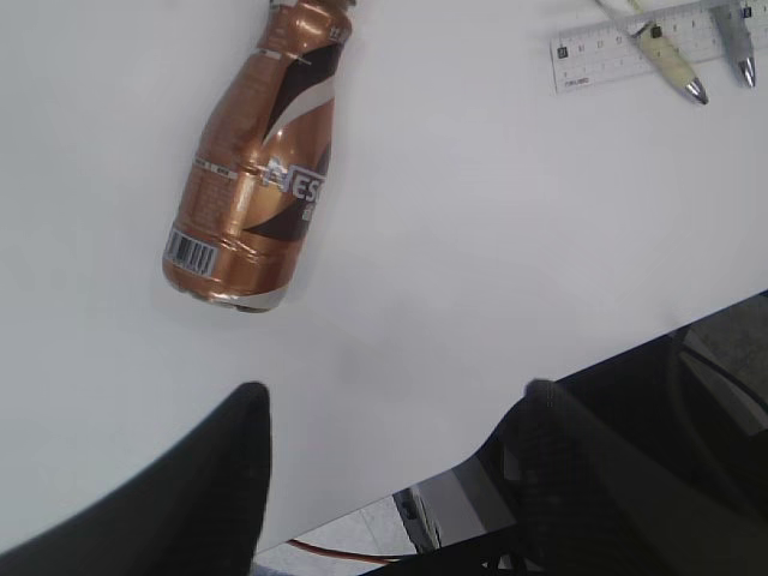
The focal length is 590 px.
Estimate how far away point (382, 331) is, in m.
0.323
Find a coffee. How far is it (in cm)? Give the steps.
Location: (258, 180)
Edge pixels: (205, 126), (328, 166)
Size in pixels = √((328 - 205)² + (166 - 126)²) = 129 px
Real size ≈ 5.5 cm
Depth = focal length · real size / size in pixels = 590 · 5.5 / 129 = 25.2 cm
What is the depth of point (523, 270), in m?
0.326
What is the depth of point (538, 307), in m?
0.331
